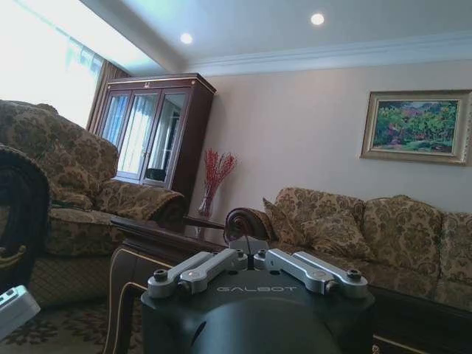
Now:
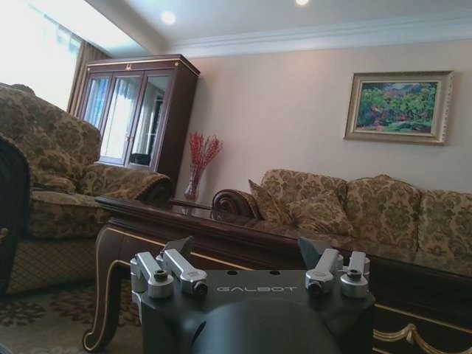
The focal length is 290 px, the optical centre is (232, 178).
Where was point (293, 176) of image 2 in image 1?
[308, 195]
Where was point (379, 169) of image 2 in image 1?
[397, 190]
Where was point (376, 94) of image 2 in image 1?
[393, 113]
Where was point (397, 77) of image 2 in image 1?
[415, 95]
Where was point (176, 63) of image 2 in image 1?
[193, 81]
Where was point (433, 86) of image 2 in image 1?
[453, 105]
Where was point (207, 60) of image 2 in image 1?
[223, 78]
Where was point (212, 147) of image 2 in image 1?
[226, 163]
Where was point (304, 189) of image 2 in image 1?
[319, 209]
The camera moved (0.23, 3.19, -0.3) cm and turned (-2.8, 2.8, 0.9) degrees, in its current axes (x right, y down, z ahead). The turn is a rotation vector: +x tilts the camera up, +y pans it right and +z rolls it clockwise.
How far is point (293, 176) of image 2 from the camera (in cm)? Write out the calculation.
Same point in image 1: (308, 195)
Lens distortion: small
Corrected for the turn = (308, 195) rotated by (2.8, -2.8, -0.9) degrees = (293, 180)
Disparity in y = 180 - 176 = 4 px, too small to triangulate
Estimated depth ~ 258.4 cm
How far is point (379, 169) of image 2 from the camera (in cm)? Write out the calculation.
Same point in image 1: (397, 190)
Lens distortion: small
Corrected for the turn = (397, 190) rotated by (2.8, -2.8, -0.9) degrees = (379, 173)
Disparity in y = 173 - 169 = 4 px, too small to triangulate
Estimated depth ~ 256.5 cm
